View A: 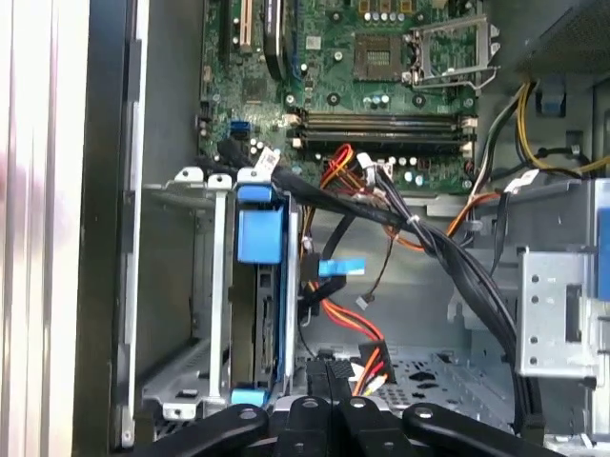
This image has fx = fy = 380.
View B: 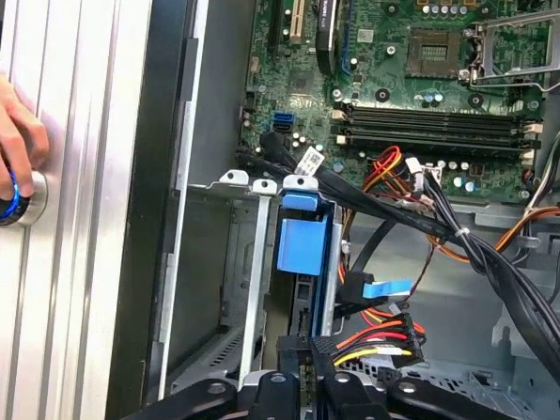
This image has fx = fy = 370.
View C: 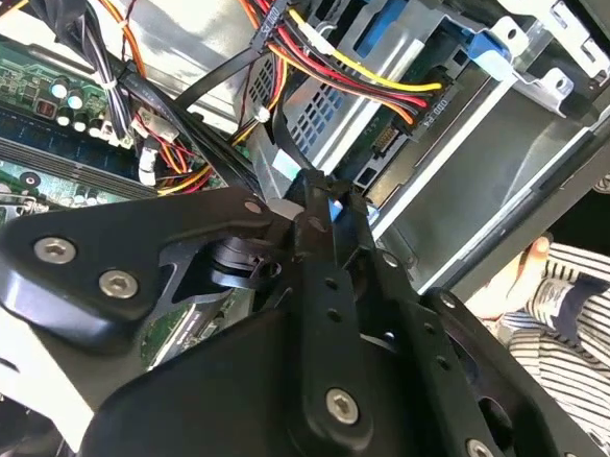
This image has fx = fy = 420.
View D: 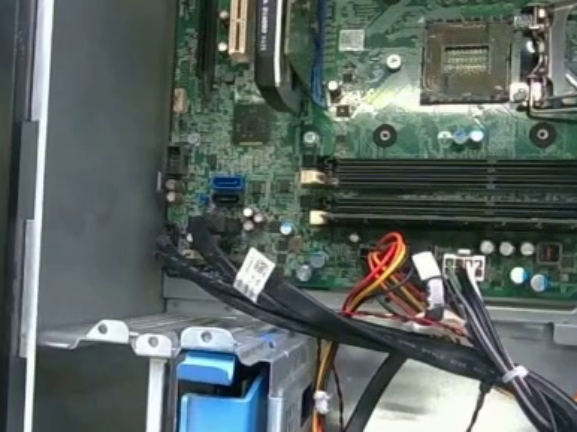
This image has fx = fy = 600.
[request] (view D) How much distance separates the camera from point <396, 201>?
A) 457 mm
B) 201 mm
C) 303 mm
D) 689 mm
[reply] C) 303 mm
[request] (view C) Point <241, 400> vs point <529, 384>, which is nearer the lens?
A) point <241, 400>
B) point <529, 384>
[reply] A) point <241, 400>
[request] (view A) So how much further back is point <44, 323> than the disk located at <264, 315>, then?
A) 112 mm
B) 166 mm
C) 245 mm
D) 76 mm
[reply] B) 166 mm
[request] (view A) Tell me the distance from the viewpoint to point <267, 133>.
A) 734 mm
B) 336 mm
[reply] B) 336 mm
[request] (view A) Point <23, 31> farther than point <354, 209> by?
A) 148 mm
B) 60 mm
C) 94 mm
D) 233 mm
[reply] C) 94 mm
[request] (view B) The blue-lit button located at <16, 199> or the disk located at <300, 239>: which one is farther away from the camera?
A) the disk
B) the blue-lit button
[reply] B) the blue-lit button
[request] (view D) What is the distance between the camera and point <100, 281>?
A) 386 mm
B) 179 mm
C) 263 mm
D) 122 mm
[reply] C) 263 mm
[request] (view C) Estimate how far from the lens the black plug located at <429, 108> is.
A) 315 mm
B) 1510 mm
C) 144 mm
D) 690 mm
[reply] C) 144 mm
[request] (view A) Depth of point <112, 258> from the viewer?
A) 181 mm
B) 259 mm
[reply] A) 181 mm
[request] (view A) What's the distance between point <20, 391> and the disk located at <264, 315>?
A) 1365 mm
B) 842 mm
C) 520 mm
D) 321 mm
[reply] D) 321 mm
